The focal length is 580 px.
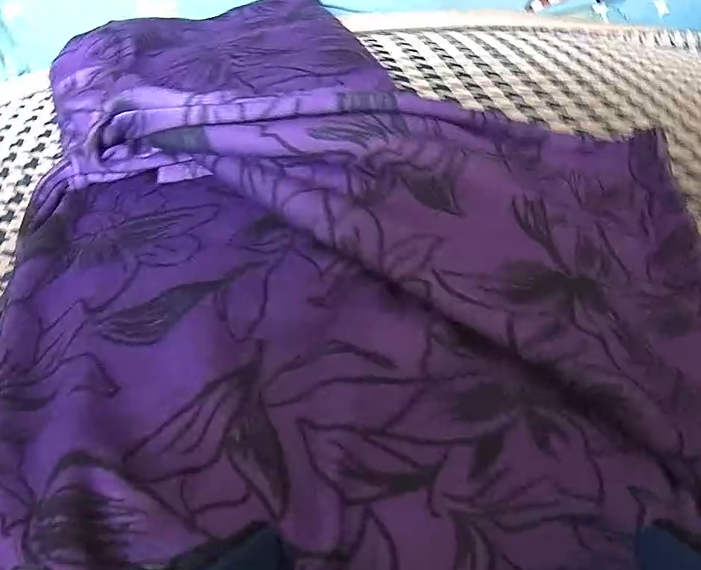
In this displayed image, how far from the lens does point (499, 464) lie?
0.157m

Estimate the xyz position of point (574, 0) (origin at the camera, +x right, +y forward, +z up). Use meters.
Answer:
(0.238, 0.583, 0.346)

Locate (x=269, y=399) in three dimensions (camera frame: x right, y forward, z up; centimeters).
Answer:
(-2.6, 17.6, -3.4)

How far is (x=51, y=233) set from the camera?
26.2 centimetres

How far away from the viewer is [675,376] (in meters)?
0.171

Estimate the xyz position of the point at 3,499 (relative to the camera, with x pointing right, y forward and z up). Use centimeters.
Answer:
(-11.1, 14.6, -5.8)

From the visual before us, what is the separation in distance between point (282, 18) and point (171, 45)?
9.0cm

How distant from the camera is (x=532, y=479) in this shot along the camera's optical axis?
6.09 inches

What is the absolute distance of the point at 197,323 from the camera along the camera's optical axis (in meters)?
0.205

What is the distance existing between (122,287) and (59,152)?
196mm

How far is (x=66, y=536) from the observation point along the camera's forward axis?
138mm

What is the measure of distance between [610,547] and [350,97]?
0.223 m

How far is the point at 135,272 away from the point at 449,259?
0.429 feet

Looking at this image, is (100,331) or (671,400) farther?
(100,331)

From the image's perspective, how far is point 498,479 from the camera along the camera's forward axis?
155 mm

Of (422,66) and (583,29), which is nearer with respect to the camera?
(422,66)

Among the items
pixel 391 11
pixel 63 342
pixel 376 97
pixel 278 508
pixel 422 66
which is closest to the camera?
pixel 278 508

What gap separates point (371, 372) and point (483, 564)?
0.069 metres

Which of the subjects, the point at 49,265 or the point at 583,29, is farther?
the point at 583,29

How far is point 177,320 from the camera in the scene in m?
0.207

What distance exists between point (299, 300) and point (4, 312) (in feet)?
0.429

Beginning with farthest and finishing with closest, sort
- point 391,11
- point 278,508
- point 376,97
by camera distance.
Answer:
point 391,11 → point 376,97 → point 278,508

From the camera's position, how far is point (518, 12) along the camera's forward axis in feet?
1.891
